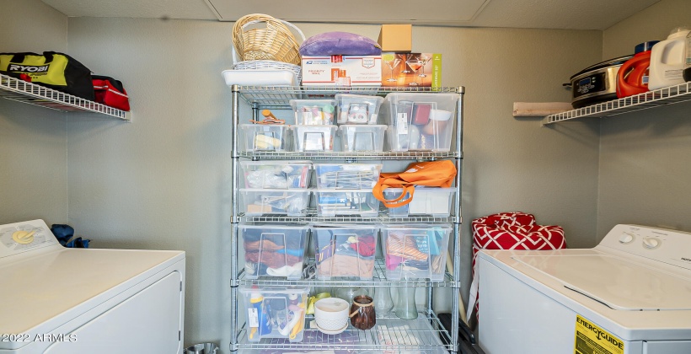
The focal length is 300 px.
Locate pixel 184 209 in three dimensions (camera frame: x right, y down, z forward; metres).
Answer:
(-0.93, 0.19, 1.74)

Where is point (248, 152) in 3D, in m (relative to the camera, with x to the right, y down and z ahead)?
(-0.44, -0.11, 1.36)

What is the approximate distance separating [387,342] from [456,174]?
85cm

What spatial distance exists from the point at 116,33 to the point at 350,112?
1.46 metres

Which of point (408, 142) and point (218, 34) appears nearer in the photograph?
point (408, 142)

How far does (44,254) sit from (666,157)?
283 centimetres

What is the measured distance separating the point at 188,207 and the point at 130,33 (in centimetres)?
104

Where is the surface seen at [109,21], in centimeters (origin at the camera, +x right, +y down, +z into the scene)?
(-133, -88, 170)

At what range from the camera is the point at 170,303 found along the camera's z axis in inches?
49.9

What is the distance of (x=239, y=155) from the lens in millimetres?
1356

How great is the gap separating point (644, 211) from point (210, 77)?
237 centimetres

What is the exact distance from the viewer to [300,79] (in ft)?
4.84

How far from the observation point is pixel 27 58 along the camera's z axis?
1256mm

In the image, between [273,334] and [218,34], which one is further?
[218,34]

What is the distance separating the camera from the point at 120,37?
1701mm

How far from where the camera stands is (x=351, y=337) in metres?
1.44

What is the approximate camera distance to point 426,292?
1742 mm

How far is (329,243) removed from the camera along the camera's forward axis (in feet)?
4.56

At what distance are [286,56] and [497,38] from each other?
123cm

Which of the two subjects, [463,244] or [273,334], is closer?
[273,334]

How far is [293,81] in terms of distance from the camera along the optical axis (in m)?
1.34
